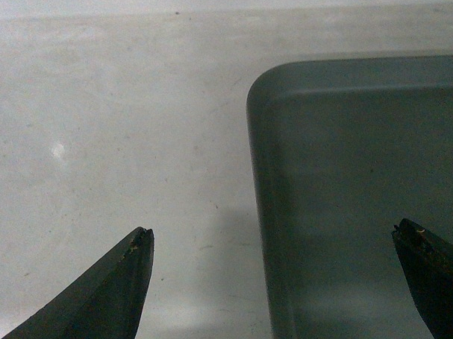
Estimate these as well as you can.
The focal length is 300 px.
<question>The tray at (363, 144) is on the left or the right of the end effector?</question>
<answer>Right</answer>
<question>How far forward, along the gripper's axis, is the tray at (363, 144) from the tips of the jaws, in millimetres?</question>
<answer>About 87 millimetres</answer>
